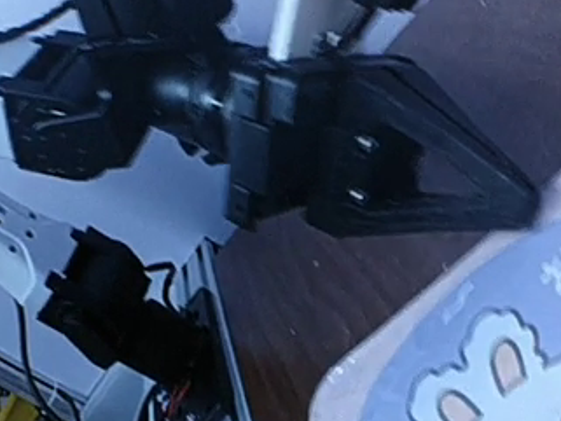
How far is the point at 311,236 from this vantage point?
0.487m

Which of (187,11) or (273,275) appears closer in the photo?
(187,11)

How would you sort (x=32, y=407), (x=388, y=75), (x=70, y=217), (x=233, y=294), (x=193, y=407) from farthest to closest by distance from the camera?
(x=32, y=407) > (x=70, y=217) > (x=233, y=294) > (x=193, y=407) > (x=388, y=75)

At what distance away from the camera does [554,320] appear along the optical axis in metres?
0.162

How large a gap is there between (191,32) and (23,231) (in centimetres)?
24.9

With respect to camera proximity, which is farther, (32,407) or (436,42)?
(32,407)

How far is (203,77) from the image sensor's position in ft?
0.866

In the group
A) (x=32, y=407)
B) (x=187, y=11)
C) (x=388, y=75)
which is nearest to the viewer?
(x=388, y=75)

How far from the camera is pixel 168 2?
0.796ft

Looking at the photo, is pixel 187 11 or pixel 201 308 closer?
pixel 187 11

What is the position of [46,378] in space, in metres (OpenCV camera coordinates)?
(-0.311, 0.212, 0.718)

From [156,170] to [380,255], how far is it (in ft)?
1.195

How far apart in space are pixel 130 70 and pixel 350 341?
0.203m

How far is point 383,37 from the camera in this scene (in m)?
0.620

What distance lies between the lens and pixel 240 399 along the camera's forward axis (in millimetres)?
422

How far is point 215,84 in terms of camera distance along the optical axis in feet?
0.846

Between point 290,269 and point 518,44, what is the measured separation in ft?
0.820

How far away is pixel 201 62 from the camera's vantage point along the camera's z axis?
267 mm

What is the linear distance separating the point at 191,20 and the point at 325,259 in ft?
0.780

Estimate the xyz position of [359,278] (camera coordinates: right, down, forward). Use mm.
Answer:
(52, 45, 389)

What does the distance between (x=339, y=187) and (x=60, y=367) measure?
61.7cm

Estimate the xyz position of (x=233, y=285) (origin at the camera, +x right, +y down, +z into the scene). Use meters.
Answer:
(-0.045, 0.070, 0.557)

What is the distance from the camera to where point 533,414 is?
0.148 m
